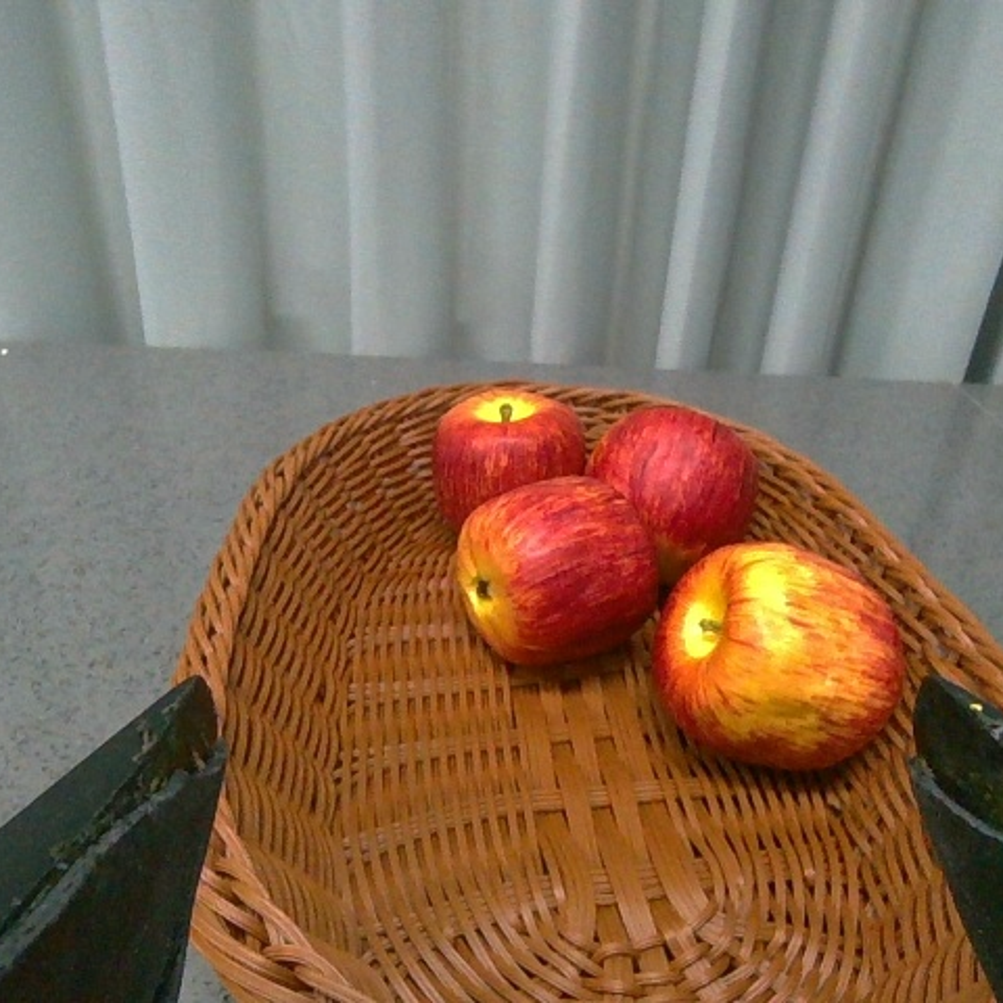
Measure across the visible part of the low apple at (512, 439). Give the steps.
True size ≈ 6.6 cm
Endpoints: (433, 475), (575, 412)
Size in pixels = √((575 − 433)² + (475 − 412)²) = 155 px
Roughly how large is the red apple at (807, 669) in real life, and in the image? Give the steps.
True size ≈ 7.2 cm
Endpoints: (663, 614), (897, 704)
Size in pixels = √((897 − 663)² + (704 − 614)²) = 251 px
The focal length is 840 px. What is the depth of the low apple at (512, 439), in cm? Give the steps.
Distance from the camera = focal length × true size ÷ size in pixels = 840 × 6.6 ÷ 155 = 35.8 cm
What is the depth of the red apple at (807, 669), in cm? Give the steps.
Distance from the camera = focal length × true size ÷ size in pixels = 840 × 7.2 ÷ 251 = 24.1 cm
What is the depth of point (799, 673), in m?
0.233
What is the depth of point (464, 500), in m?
0.345
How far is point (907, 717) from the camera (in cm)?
25.0
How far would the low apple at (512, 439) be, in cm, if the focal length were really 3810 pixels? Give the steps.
Distance from the camera = focal length × true size ÷ size in pixels = 3810 × 6.6 ÷ 155 = 162.2 cm
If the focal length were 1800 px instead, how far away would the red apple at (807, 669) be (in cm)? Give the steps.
Distance from the camera = focal length × true size ÷ size in pixels = 1800 × 7.2 ÷ 251 = 51.6 cm
